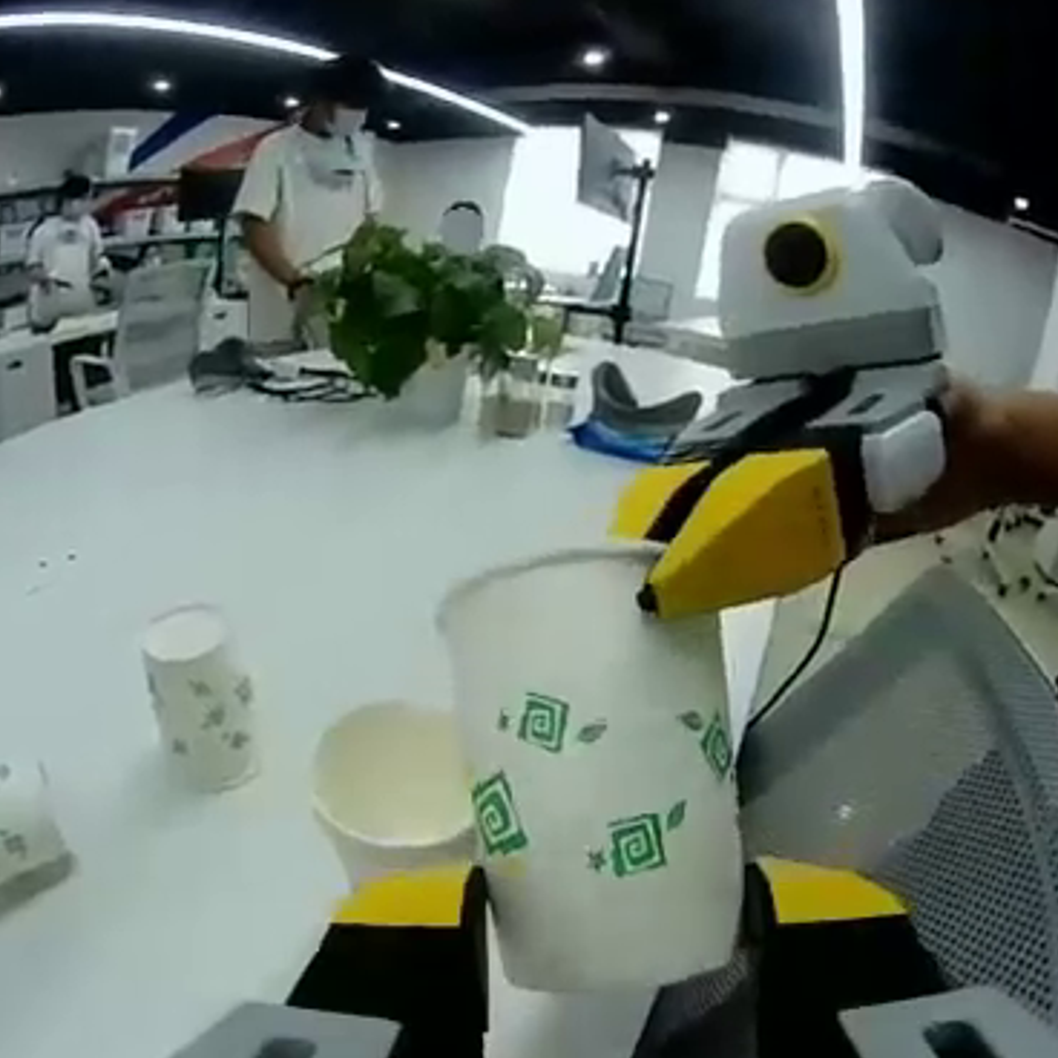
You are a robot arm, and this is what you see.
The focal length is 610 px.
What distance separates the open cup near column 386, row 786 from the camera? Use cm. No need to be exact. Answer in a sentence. In camera coordinates, the open cup near column 386, row 786 has a depth of 21 cm.
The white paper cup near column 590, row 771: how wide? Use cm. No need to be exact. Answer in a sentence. A gripper closing on the white paper cup near column 590, row 771 needs an opening of about 5 cm.
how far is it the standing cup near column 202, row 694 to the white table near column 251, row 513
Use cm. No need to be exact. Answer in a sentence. The direct distance between the standing cup near column 202, row 694 and the white table works out to 37 cm.
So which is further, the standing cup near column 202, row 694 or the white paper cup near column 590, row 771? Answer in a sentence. Of the pair the standing cup near column 202, row 694 and the white paper cup near column 590, row 771, the one farther out is the standing cup.
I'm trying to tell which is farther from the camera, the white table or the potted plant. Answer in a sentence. Between the white table and the potted plant, the greater distance from the camera belongs to the potted plant.
